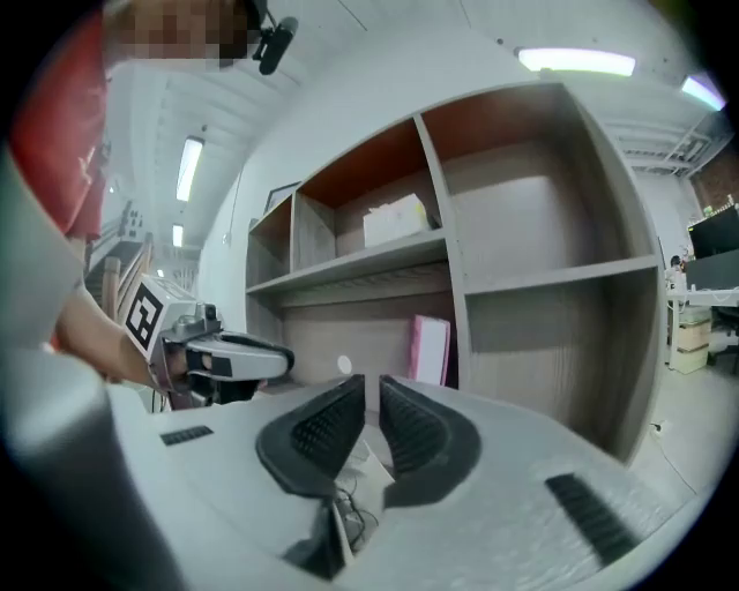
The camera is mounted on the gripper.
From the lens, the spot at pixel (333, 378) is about 460 mm away.
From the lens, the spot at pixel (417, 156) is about 289 mm away.
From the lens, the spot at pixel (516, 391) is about 226 mm away.
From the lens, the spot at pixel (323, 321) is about 482 mm away.
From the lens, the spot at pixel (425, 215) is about 207 mm away.
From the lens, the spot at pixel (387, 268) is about 328 mm away.
